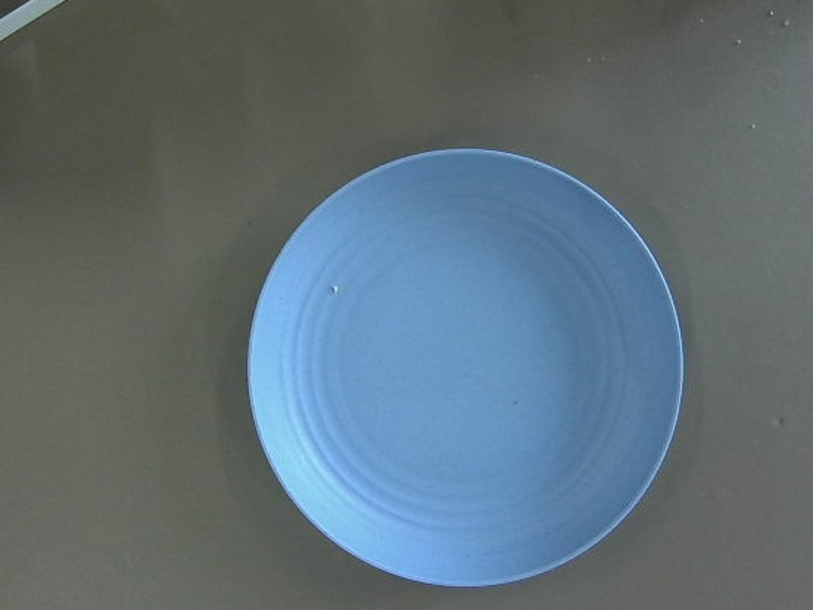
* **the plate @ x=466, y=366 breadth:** 9.0 in
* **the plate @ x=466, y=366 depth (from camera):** 14.8 in
